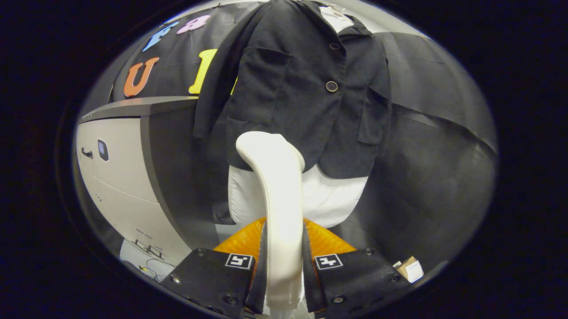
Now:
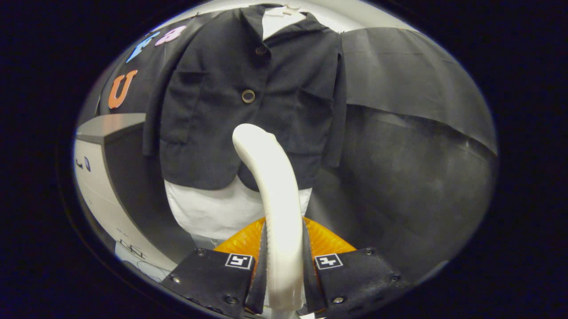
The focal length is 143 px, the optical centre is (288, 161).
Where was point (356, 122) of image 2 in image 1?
[391, 119]
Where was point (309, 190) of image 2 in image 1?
[365, 177]
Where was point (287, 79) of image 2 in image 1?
[359, 78]
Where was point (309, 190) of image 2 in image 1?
[365, 178]
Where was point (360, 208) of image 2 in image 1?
[390, 198]
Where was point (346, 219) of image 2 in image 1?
[376, 209]
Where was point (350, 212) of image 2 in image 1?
[381, 201]
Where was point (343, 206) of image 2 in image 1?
[374, 196]
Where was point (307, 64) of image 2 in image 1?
[369, 66]
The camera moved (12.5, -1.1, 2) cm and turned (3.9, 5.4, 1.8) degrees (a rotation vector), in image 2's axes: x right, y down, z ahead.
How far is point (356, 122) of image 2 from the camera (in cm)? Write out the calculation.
Match in image 1: (391, 119)
Lens distortion: too large to triangulate
Estimated depth ≈ 53.1 cm
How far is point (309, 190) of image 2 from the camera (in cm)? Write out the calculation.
Match in image 1: (365, 178)
Lens distortion: too large to triangulate
Estimated depth ≈ 32.2 cm
